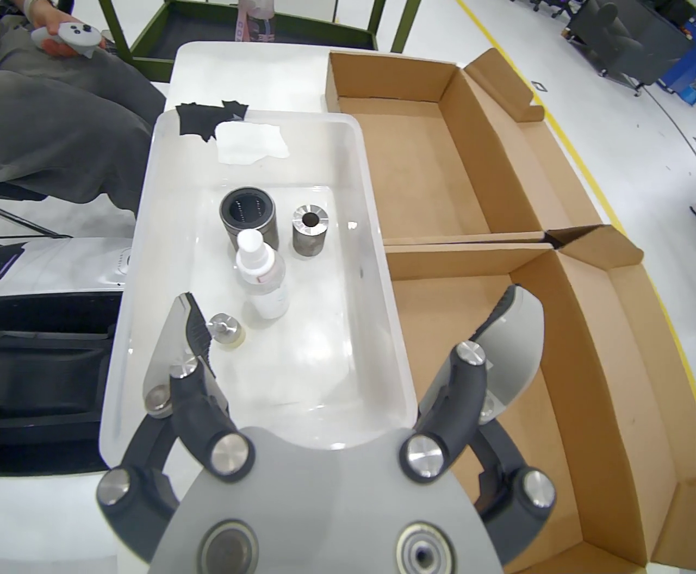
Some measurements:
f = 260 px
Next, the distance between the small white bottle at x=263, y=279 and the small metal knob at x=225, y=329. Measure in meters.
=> They're about 0.070 m apart.
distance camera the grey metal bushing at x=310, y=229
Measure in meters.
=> 0.267 m, roughly.
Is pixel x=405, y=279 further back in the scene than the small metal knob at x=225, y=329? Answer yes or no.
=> Yes
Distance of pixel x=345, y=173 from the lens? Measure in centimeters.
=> It's 30.5 cm away.
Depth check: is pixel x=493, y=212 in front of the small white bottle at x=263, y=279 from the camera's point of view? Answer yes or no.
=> No
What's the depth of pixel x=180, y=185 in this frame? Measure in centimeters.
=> That's 28.4 cm.
